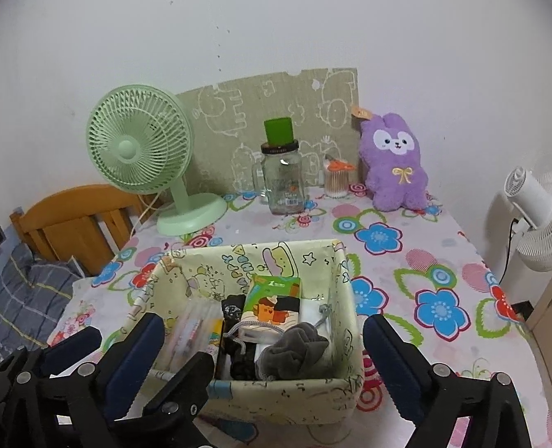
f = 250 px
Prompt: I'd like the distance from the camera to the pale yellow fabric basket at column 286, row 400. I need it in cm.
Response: Around 12.9 cm.

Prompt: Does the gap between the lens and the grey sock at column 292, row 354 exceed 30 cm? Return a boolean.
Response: false

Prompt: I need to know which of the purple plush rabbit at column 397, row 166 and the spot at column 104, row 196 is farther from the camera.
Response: The farther one is the spot at column 104, row 196.

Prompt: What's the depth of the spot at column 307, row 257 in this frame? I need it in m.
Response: Estimated at 0.252 m.

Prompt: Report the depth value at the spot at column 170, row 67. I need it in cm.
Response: That's 48.4 cm.

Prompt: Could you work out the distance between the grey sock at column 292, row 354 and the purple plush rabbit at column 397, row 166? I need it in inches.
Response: Looks like 16.4 in.

